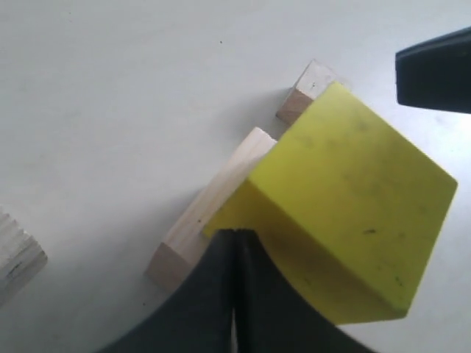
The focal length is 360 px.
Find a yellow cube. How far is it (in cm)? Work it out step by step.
Location: (346, 204)
Edge pixels: (267, 154), (419, 280)
Size in the image = sqrt((419 - 267)^2 + (280 - 154)^2) = 197 px
Actual size ≈ 6.0 cm
Depth = focal length * actual size / size in the image = 360 * 6.0 / 197 = 11.0 cm
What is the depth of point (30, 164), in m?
0.226
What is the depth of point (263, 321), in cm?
6.8
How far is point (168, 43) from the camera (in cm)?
30.1
